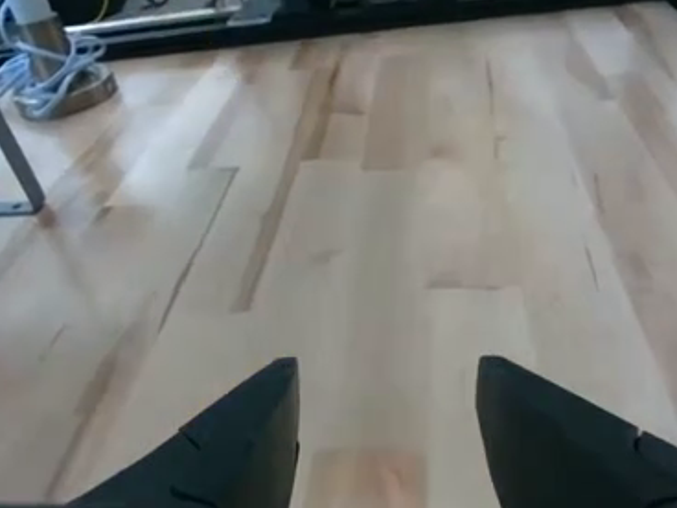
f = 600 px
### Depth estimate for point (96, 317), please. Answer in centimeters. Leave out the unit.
31.2

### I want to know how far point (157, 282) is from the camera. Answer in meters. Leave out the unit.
0.329

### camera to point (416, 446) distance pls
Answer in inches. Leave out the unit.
8.7

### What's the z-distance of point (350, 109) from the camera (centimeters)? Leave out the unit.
48.4

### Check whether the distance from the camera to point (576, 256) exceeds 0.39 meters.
No

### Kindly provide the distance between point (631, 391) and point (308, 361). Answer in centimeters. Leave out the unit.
13.2

